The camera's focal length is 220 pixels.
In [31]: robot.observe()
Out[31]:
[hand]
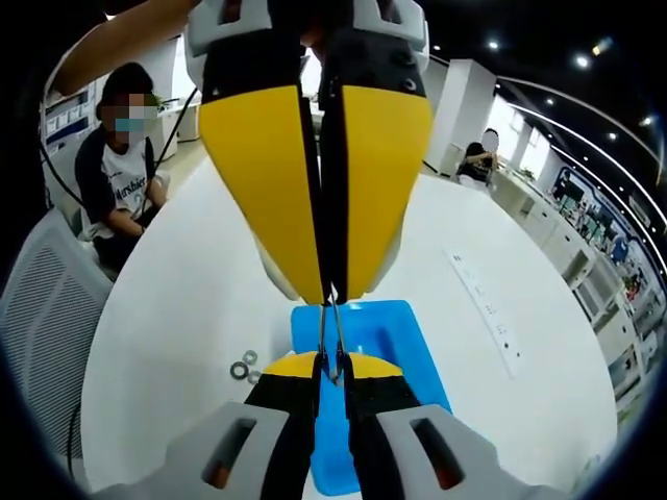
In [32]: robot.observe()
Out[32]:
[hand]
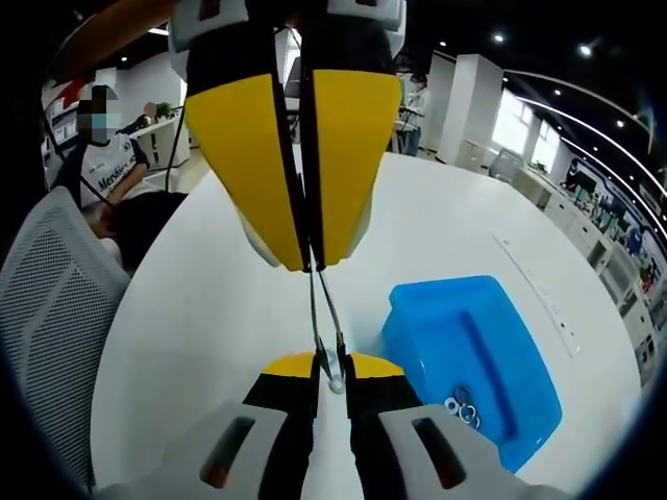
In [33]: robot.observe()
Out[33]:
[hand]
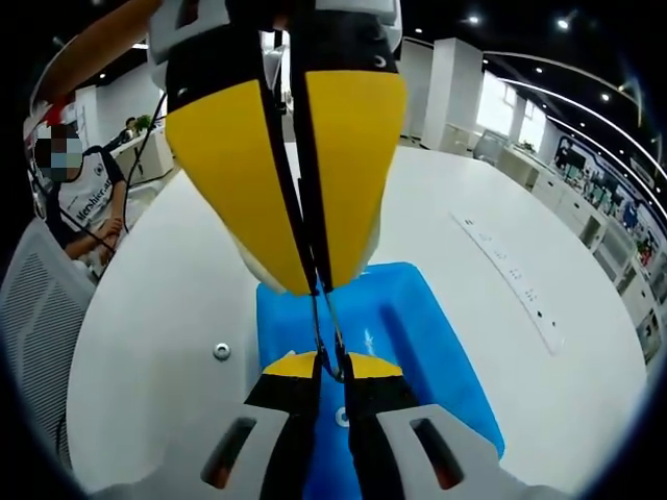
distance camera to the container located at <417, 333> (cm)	15.7
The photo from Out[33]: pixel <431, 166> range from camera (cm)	54.8
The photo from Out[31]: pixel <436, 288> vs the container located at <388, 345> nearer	container located at <388, 345>
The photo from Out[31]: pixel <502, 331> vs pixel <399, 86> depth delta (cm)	23.3
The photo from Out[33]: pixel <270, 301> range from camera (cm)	14.3
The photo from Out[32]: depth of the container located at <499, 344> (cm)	15.4
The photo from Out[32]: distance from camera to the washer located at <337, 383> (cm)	14.5
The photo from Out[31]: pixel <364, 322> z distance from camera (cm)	23.1
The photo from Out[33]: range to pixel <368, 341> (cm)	17.1
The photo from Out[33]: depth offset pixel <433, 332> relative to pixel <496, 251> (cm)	-13.9
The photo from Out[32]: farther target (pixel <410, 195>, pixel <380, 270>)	pixel <410, 195>
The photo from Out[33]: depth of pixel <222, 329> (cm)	16.8
